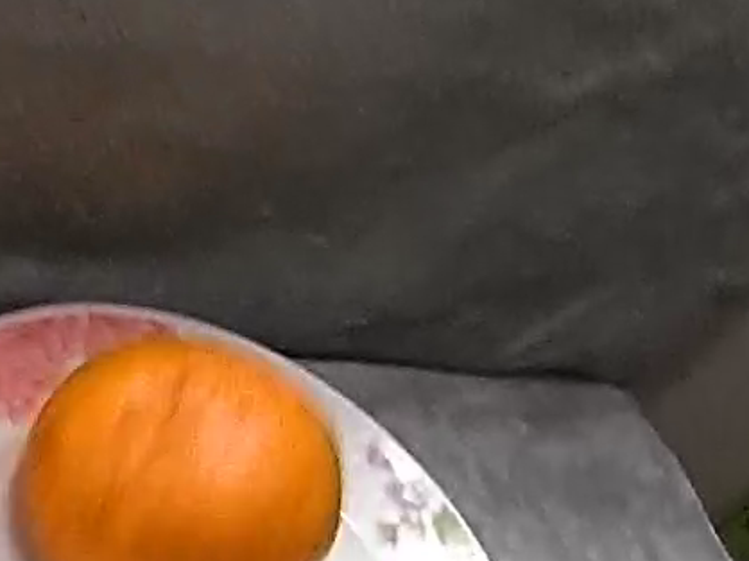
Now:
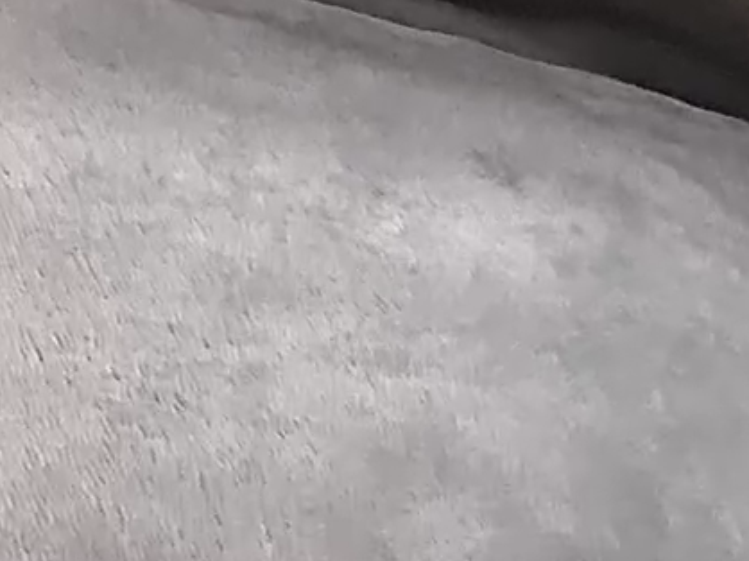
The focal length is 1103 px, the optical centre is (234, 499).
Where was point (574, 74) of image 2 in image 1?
out of view
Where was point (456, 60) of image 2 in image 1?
out of view
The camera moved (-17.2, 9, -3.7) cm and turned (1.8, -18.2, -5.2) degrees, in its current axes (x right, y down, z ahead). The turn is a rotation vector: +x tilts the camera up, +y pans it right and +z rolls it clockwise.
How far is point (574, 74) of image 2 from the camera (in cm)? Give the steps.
In image 1: out of view, so can't triangulate
Depth by eye ≈ 29.3 cm
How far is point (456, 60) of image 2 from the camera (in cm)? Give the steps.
In image 1: out of view, so can't triangulate
Depth by eye ≈ 27.3 cm
